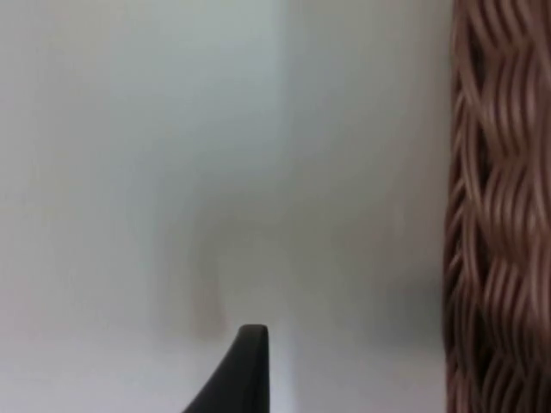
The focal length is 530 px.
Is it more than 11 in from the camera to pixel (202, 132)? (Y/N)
N

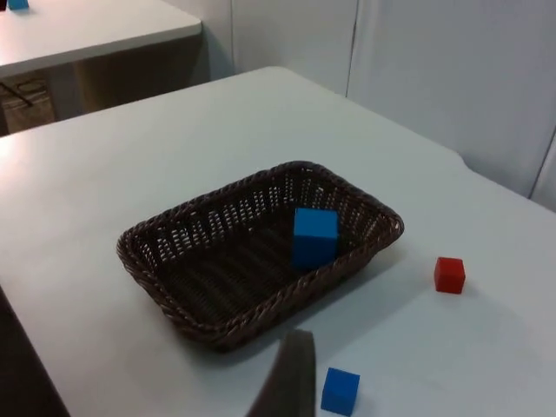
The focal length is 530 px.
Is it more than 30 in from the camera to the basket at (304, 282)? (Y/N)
N

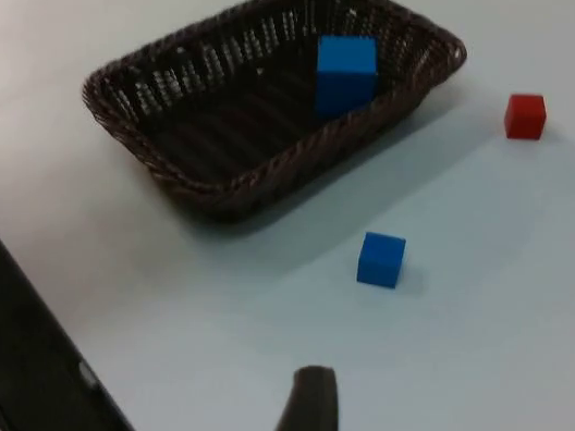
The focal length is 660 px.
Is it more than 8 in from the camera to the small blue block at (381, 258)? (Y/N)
Y

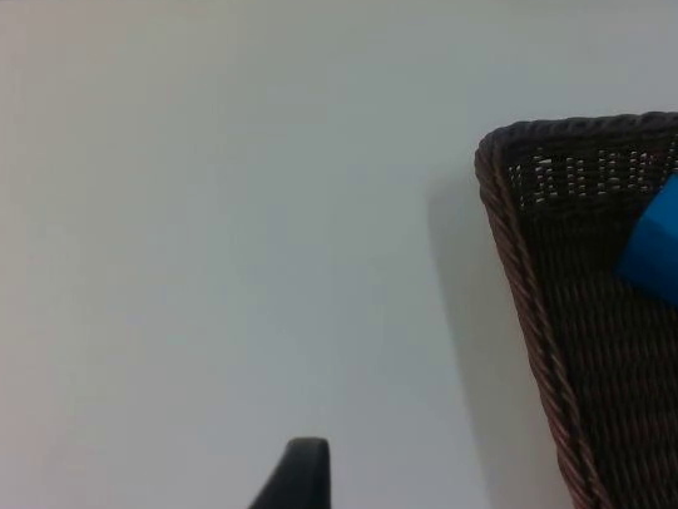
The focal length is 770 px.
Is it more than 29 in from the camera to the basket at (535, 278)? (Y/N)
N

